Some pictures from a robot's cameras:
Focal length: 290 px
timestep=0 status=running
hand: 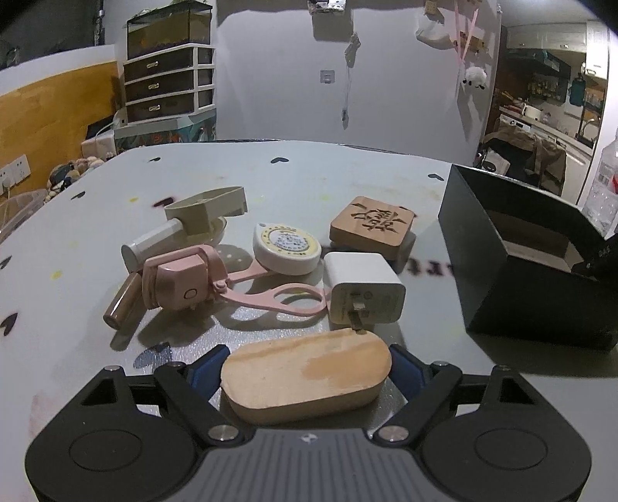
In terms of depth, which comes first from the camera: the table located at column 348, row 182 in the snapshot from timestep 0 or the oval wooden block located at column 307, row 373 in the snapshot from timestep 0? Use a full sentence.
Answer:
Comparing the table located at column 348, row 182 in the snapshot from timestep 0 with the oval wooden block located at column 307, row 373 in the snapshot from timestep 0, the nearer to the camera is the oval wooden block.
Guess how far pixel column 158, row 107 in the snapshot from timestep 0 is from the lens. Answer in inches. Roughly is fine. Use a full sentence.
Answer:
The distance from the camera to pixel column 158, row 107 in the snapshot from timestep 0 is 32 inches.
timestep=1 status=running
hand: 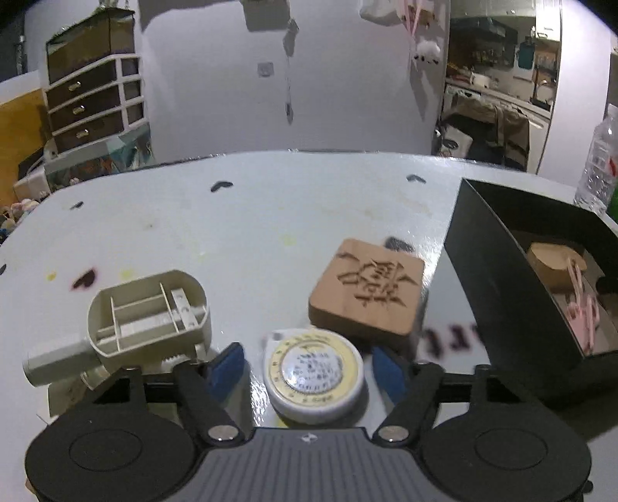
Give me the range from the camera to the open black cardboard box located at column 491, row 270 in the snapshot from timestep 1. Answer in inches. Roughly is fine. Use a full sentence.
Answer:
The estimated depth of the open black cardboard box located at column 491, row 270 in the snapshot from timestep 1 from the camera is 6 inches.
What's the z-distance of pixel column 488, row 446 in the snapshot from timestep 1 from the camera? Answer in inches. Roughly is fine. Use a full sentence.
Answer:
The range from the camera to pixel column 488, row 446 in the snapshot from timestep 1 is 2 inches.
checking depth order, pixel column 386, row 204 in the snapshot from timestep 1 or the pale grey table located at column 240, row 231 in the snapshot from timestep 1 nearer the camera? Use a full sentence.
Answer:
Of the pale grey table located at column 240, row 231 in the snapshot from timestep 1 and pixel column 386, row 204 in the snapshot from timestep 1, the one nearer the lens is the pale grey table located at column 240, row 231 in the snapshot from timestep 1.
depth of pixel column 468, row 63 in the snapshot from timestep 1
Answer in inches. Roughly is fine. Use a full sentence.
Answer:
Measured from the camera, pixel column 468, row 63 in the snapshot from timestep 1 is 80 inches away.
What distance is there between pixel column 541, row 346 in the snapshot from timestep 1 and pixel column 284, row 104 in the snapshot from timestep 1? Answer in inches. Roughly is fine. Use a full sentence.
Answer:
The straight-line distance between pixel column 541, row 346 in the snapshot from timestep 1 and pixel column 284, row 104 in the snapshot from timestep 1 is 40 inches.
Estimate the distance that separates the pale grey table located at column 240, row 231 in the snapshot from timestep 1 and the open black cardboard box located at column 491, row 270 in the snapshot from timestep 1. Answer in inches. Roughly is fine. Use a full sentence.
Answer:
The Euclidean distance from the pale grey table located at column 240, row 231 in the snapshot from timestep 1 to the open black cardboard box located at column 491, row 270 in the snapshot from timestep 1 measures 8 inches.
